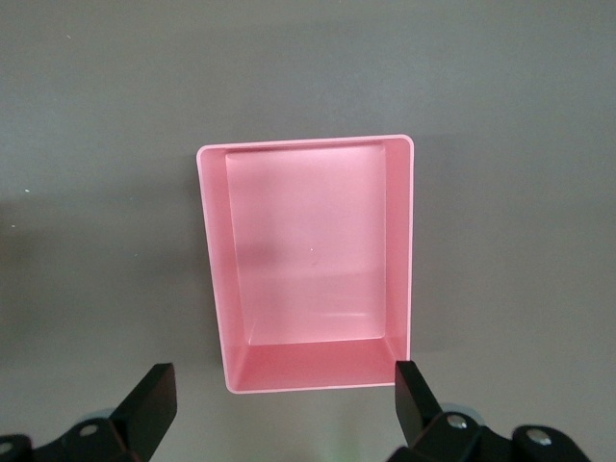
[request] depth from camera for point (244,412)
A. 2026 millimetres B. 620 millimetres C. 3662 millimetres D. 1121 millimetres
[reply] B
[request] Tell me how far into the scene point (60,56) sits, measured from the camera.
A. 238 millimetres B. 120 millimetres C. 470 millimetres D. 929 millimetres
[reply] C
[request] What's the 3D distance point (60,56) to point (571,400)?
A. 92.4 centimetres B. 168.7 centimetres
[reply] A
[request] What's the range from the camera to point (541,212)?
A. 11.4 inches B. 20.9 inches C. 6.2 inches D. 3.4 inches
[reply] B
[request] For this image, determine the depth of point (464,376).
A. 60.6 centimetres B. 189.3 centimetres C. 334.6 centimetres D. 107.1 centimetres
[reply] A
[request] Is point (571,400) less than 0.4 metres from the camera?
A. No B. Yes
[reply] A
